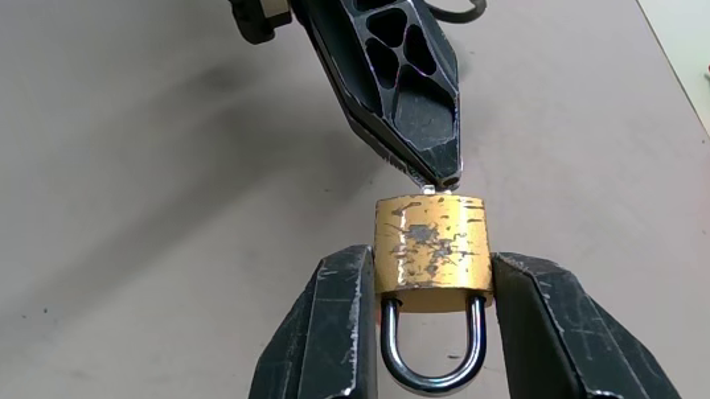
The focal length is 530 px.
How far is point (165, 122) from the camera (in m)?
0.179
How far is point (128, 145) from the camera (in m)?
0.168
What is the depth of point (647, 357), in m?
0.069
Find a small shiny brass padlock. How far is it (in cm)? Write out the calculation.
Pixel: (433, 250)
Opposite edges: (433, 194), (433, 394)
Apparent size = 394 - 194 = 200 px
Real size ≈ 3.8 cm
Depth = focal length × real size / apparent size = 530 × 3.8 / 200 = 10.1 cm
